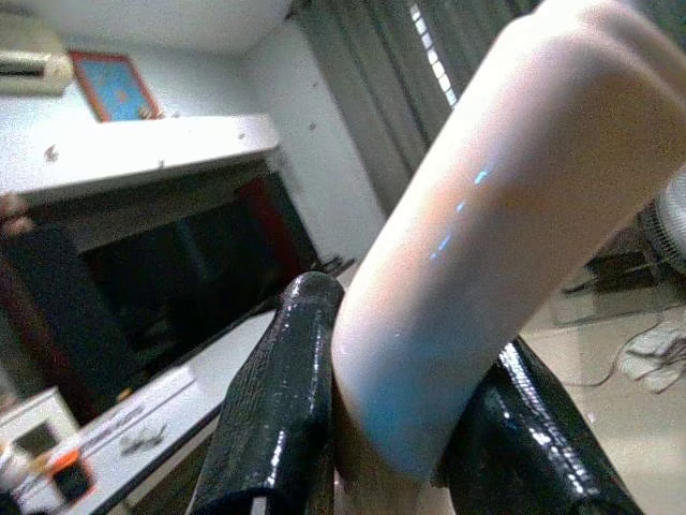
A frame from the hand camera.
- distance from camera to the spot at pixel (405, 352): 6 centimetres
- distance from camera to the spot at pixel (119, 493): 80 centimetres
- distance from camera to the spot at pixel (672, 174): 6 centimetres
